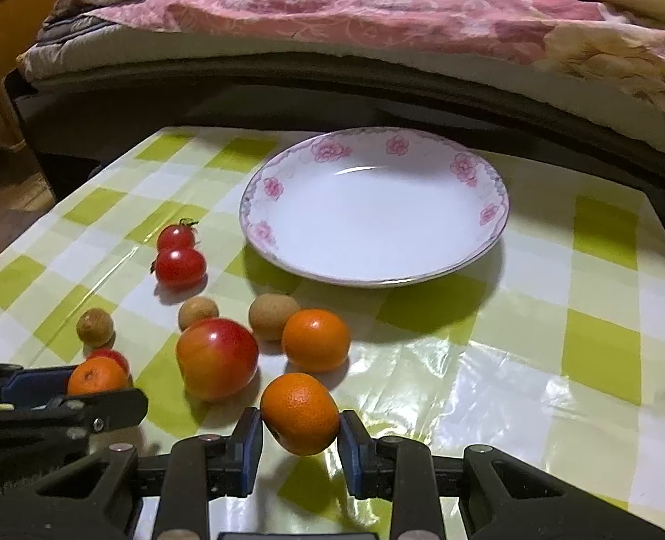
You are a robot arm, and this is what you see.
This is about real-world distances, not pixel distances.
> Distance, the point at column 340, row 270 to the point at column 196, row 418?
about 4.9 in
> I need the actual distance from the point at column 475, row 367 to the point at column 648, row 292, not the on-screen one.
about 6.0 in
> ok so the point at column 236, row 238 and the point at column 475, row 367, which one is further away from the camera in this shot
the point at column 236, row 238
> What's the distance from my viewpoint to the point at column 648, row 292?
about 8.8 in
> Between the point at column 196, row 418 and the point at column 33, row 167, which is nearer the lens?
the point at column 196, row 418
